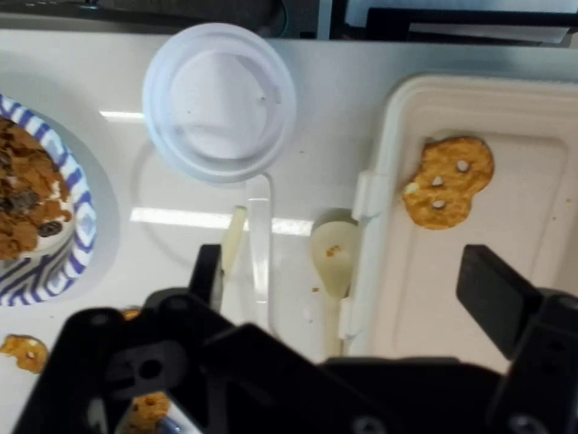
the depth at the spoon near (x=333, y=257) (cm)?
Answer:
30.5 cm.
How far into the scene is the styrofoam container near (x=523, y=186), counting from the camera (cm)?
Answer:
27.9 cm.
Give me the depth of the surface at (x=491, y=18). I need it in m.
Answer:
0.356 m.
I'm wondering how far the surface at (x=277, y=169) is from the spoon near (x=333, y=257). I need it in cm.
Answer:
7.2 cm.
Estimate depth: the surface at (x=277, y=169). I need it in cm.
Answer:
28.8 cm.
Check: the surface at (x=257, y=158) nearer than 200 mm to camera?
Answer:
Nope.
